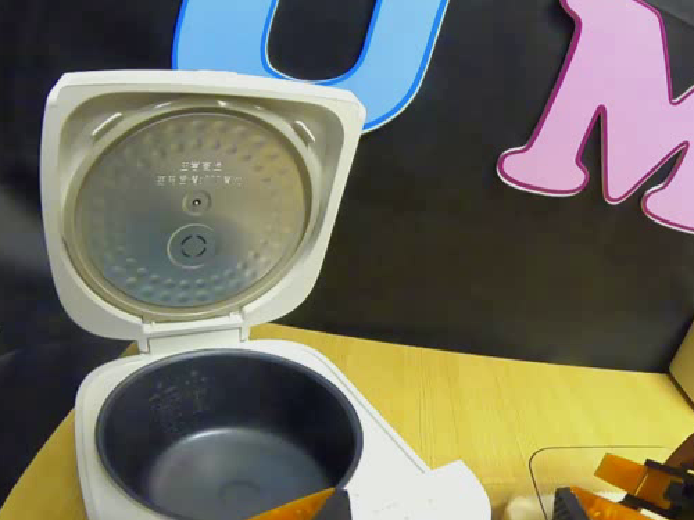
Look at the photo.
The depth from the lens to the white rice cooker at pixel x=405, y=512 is 200 mm.
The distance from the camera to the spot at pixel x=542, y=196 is 503 mm.
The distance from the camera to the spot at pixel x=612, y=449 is 483 mm.
